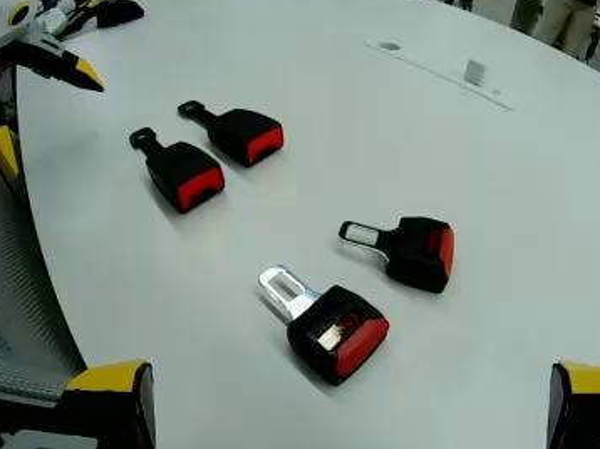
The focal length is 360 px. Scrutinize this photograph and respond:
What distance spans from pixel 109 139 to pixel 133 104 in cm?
8.4

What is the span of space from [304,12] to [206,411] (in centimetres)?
87.6

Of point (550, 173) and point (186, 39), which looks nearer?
point (550, 173)

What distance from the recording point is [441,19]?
35.63 inches

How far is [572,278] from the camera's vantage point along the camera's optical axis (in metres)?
0.276

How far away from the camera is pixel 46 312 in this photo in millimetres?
225

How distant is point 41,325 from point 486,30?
1259 mm

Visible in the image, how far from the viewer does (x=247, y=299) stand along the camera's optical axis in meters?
0.253

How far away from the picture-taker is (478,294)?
26.3cm

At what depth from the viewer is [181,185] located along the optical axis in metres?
0.288

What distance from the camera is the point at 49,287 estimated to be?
241 mm

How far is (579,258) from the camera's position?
0.296 m

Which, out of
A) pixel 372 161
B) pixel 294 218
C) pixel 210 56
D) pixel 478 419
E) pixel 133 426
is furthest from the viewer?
pixel 210 56

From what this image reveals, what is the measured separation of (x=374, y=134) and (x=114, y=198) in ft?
0.998

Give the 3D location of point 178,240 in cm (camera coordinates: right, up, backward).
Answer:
(-10.2, -1.3, -28.7)

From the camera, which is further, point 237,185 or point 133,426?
point 237,185

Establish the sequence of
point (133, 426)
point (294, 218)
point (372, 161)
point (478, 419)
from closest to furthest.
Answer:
point (133, 426) → point (478, 419) → point (294, 218) → point (372, 161)

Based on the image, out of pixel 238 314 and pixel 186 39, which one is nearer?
pixel 238 314

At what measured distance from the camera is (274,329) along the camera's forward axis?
0.237m

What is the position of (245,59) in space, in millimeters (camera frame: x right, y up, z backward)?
(-95, 272, -542)

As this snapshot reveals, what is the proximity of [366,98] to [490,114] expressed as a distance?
8.57 inches

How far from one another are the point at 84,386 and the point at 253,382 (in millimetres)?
144

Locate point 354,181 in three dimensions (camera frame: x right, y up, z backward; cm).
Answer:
(5.4, 4.3, -35.3)
